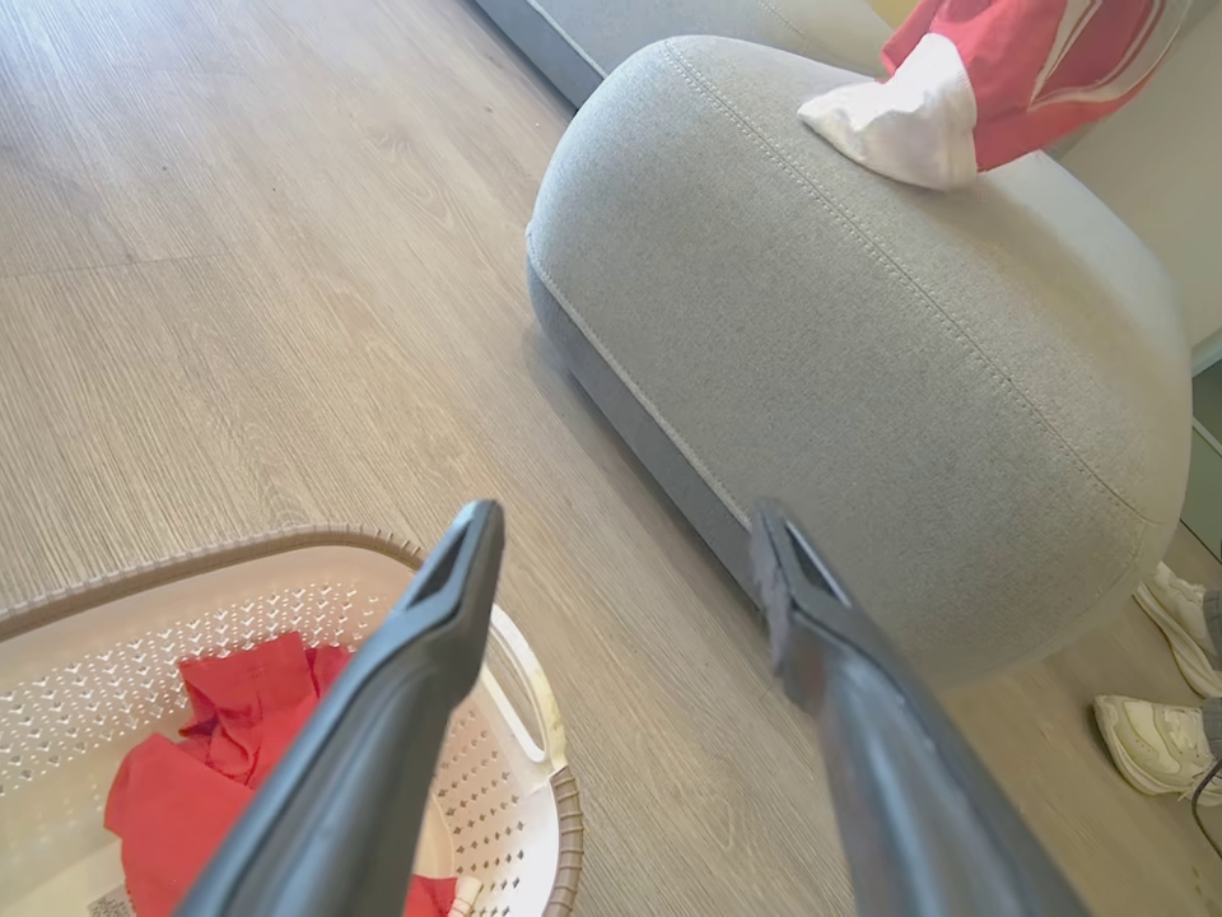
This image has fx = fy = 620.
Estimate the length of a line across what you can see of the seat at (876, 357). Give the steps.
Real size ~ 57.1 cm
Edges: (569, 126), (1154, 566)
Size in pixels = sqrt((1154 - 569)**2 + (566 - 126)**2) = 732 px
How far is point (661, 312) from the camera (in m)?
0.525
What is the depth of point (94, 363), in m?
0.470
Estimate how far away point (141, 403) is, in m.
0.471
